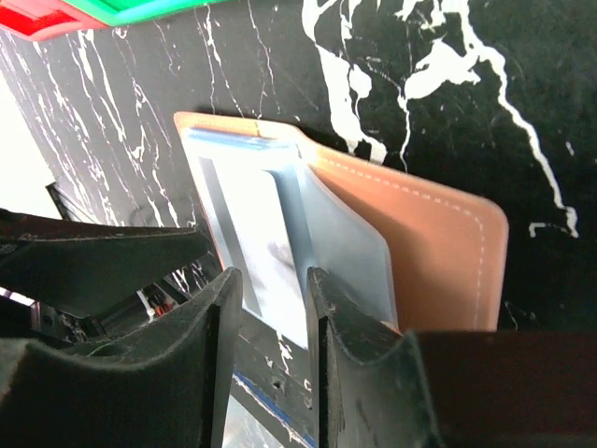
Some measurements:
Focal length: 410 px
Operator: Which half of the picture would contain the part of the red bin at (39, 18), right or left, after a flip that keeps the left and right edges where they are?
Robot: left
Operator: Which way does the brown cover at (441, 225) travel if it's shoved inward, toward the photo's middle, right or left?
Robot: left
